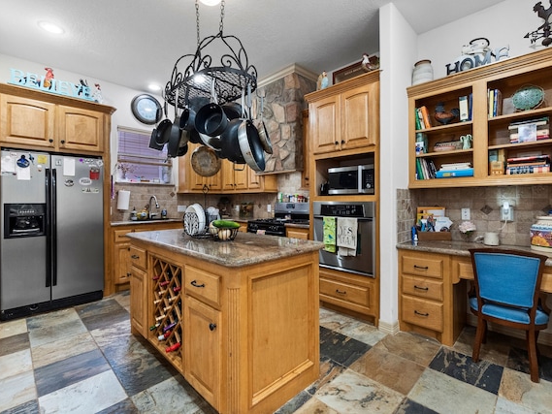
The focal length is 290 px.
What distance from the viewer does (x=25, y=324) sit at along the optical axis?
2.91 m

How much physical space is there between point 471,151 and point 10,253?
4.67m

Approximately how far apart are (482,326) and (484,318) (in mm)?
72

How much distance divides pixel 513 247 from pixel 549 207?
1.44ft

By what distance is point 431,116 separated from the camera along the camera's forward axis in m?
2.94

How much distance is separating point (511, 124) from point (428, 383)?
2157mm

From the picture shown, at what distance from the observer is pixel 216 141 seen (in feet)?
6.75

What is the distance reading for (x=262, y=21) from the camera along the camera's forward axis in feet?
9.45

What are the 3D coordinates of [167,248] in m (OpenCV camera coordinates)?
(-0.72, 0.28, 1.91)

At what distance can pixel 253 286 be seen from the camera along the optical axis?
155cm

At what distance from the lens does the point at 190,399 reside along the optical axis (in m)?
1.77

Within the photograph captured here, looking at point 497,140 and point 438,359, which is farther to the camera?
point 497,140

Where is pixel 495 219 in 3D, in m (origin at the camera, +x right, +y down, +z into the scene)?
(2.03, 0.12, 2.62)

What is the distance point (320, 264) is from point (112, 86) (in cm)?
403

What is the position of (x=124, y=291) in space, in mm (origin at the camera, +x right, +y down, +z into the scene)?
(-2042, 1141, 3903)

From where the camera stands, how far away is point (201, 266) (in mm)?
1659

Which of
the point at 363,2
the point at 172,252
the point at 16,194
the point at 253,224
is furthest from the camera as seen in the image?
the point at 253,224

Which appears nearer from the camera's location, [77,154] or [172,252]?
[172,252]

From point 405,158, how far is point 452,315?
1466mm

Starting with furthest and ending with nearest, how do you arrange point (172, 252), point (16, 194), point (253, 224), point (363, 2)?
point (253, 224), point (16, 194), point (363, 2), point (172, 252)

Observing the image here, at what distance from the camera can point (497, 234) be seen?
252 centimetres

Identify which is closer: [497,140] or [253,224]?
[497,140]

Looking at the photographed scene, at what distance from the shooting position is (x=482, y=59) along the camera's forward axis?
8.24 feet
